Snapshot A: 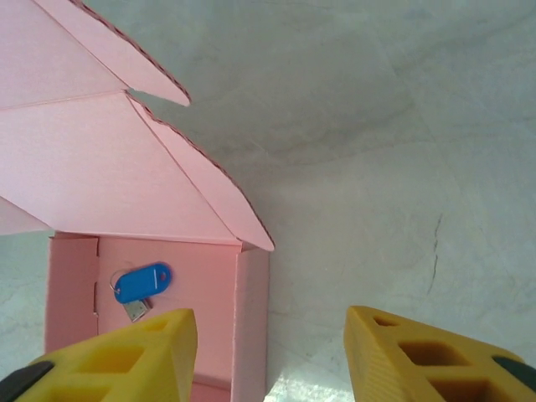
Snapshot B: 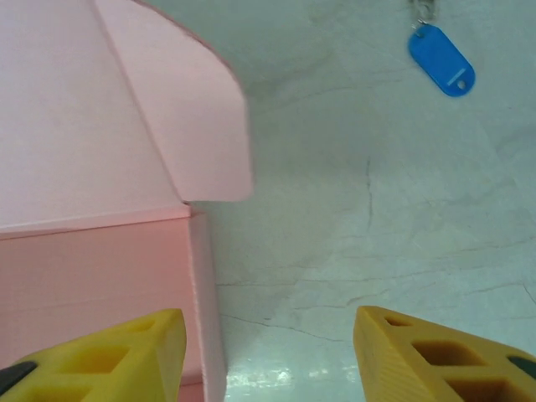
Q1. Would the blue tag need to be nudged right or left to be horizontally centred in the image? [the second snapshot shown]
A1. left

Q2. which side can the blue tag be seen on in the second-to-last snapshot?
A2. left

